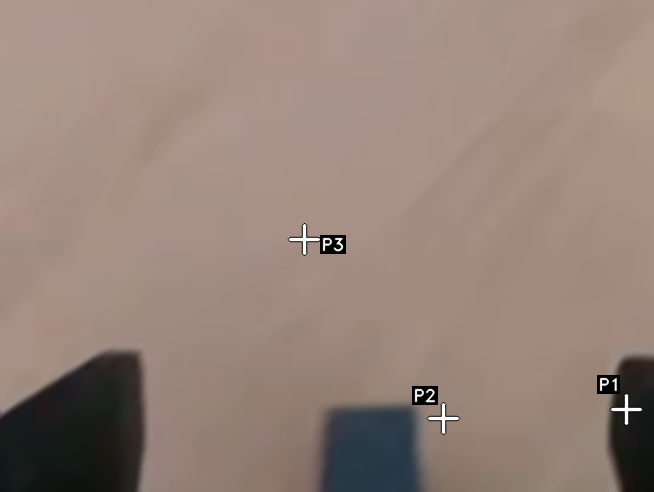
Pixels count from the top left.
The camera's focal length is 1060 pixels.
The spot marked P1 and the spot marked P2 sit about fifty-one millimetres from each other.
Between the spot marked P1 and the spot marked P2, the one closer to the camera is the spot marked P1.
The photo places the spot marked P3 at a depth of one hundred sixty-seven millimetres.
